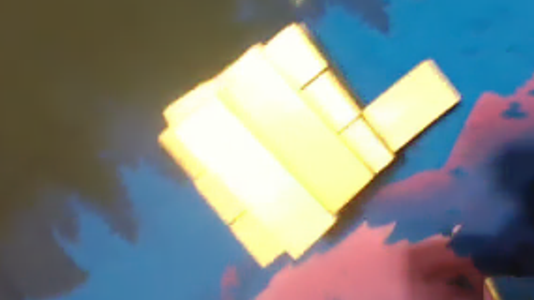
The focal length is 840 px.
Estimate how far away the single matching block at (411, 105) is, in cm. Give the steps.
Physical size ≈ 2.6 cm
Opposite edges: (394, 83), (428, 126)
Apparent size = √((428 − 394)² + (126 − 83)²) = 55 px
Distance = focal length × physical size ÷ apparent size = 840 × 2.6 ÷ 55 = 39.7 cm
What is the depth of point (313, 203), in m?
0.36
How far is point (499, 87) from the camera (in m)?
0.44
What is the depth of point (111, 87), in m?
0.44
